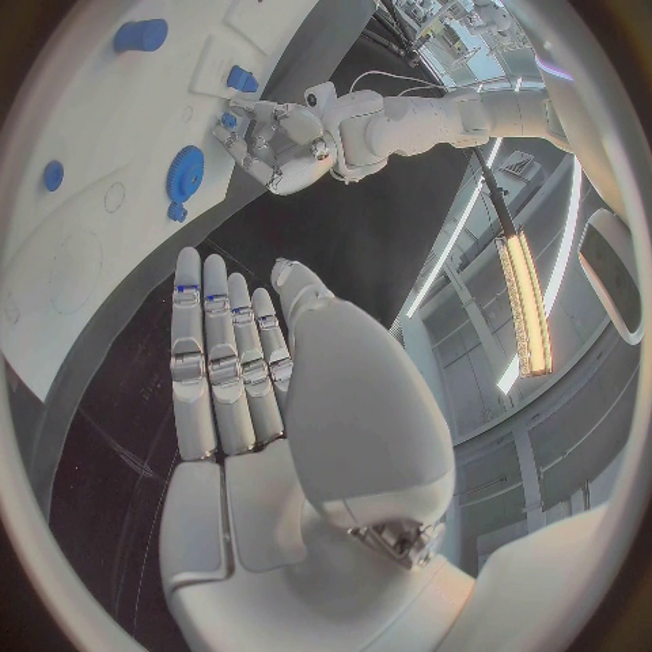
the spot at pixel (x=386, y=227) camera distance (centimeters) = 93.0
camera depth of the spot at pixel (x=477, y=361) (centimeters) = 185.1
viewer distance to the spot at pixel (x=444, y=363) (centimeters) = 232.8
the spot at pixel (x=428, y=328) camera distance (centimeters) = 281.7
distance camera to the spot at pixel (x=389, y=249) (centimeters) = 98.9
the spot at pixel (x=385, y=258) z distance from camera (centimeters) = 101.2
